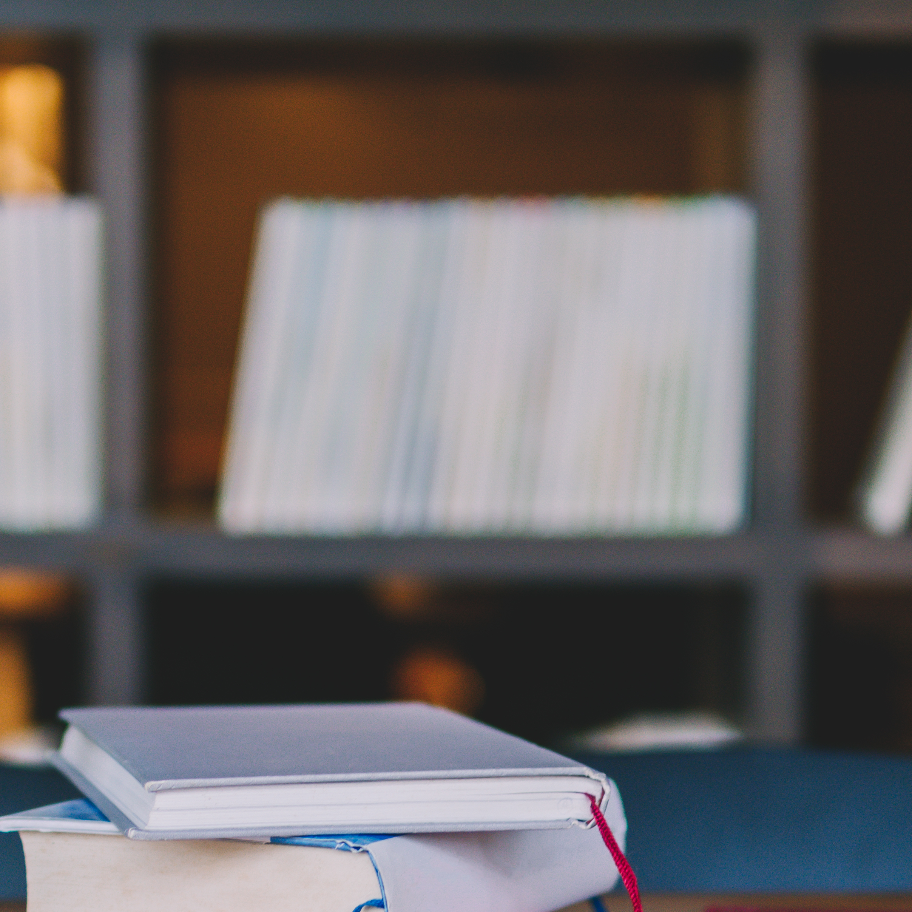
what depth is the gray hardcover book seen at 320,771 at About 802mm from the camera.
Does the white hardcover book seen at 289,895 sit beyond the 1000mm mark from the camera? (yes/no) No.
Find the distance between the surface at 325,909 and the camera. The depth is 792mm.
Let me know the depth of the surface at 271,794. About 795mm.
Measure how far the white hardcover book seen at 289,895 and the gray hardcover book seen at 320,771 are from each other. The distance is about 44mm.
